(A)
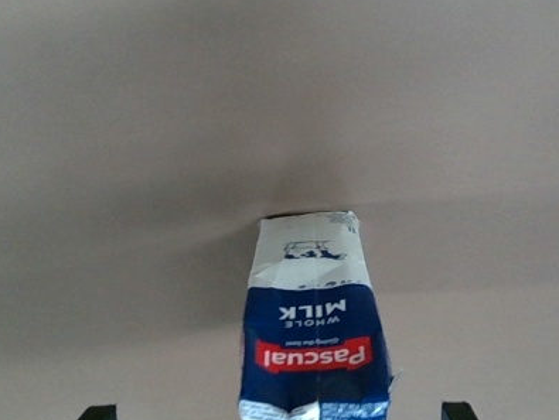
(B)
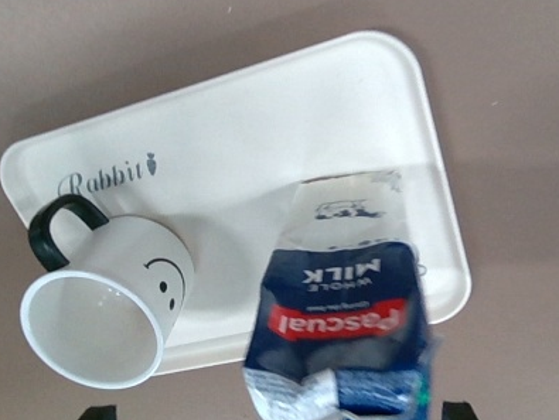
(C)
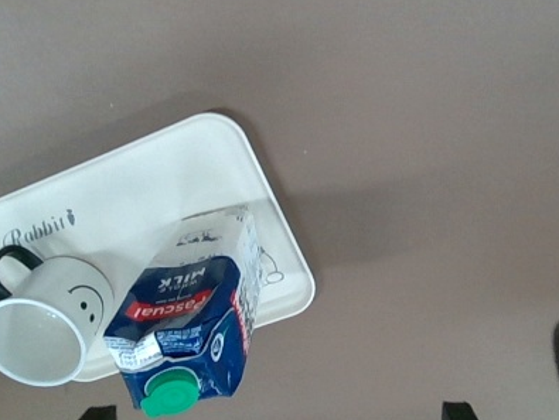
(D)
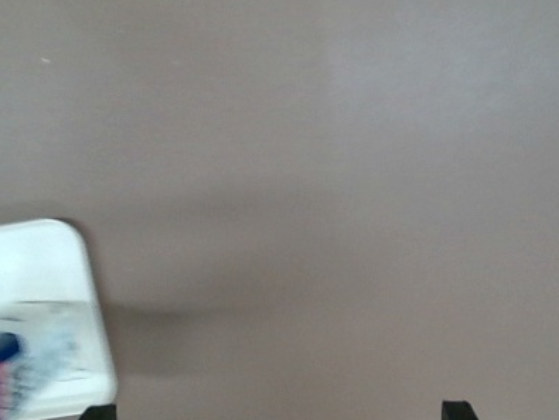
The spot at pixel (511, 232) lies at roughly 556 mm from the camera.
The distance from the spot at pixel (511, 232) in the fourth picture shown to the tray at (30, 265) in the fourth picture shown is 511 mm.
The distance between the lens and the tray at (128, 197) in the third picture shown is 519 mm.
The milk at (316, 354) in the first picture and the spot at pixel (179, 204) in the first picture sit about 194 mm from each other.
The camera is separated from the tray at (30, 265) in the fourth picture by 602 mm.
